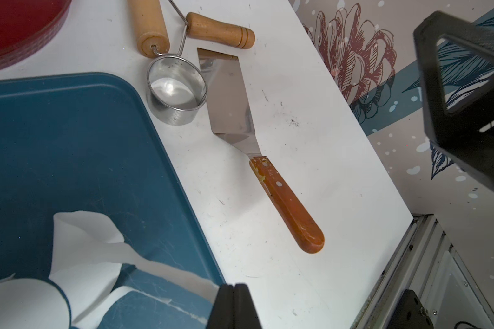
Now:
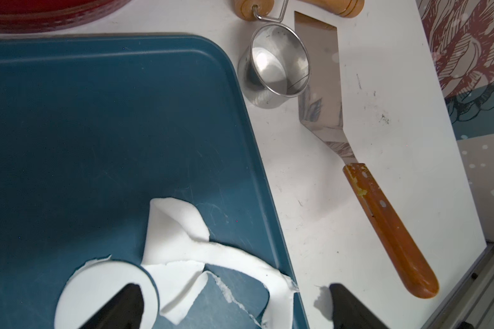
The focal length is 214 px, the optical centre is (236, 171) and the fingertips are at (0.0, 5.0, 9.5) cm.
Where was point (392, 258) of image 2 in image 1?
[287, 225]
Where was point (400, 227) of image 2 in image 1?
[293, 199]
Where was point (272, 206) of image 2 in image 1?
[188, 206]
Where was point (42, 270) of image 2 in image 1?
out of view
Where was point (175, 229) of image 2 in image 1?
[84, 238]
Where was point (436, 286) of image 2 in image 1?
[321, 239]
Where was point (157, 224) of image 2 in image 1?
[62, 235]
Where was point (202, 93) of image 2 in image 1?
[110, 119]
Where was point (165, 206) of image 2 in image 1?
[71, 218]
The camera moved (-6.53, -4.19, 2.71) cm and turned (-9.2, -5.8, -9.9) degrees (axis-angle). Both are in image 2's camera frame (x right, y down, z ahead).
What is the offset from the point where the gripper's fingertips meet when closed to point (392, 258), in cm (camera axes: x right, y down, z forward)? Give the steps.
In image 1: (287, 225)
Lens distortion: small
Without the rotation = (287, 225) rotated by (9.2, 5.8, 9.9) degrees = (301, 200)
Parallax in x = 301 - 392 = -91 px
Pixels from centre = 301 - 236 = 65 px
Depth = (focal length * move right - pixels from centre * move ahead) / parallax = (214 * (-6.53) - 65 * 2.71) / (-91) = (-1397.42 - 176.15) / (-91) = -1573.57 / (-91) = 17.3 cm
Right of the camera: about 12.6 cm
Down from the camera: about 6.7 cm
Offset = (right, down, depth) - fingertips = (12.6, 6.7, 17.3) - (0.0, 5.0, 9.5) = (12.6, 1.7, 7.8) cm
Would the fingertips close on that exact spot? no
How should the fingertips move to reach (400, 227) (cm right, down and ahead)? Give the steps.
In image 1: (293, 199)
Lens distortion: small
Without the rotation = (293, 199) rotated by (9.2, 5.8, 9.9) degrees = (313, 176)
Parallax in x = 313 - 400 = -87 px
Pixels from centre = 313 - 236 = 77 px
Depth = (focal length * move right - pixels from centre * move ahead) / parallax = (214 * (-6.53) - 77 * 2.71) / (-87) = (-1397.42 - 208.67) / (-87) = -1606.09 / (-87) = 18.5 cm
Right of the camera: about 14.3 cm
Down from the camera: about 4.6 cm
Offset = (right, down, depth) - fingertips = (14.3, 4.6, 18.5) - (0.0, 5.0, 9.5) = (14.3, -0.4, 9.0) cm
Would the fingertips close on that exact spot? no
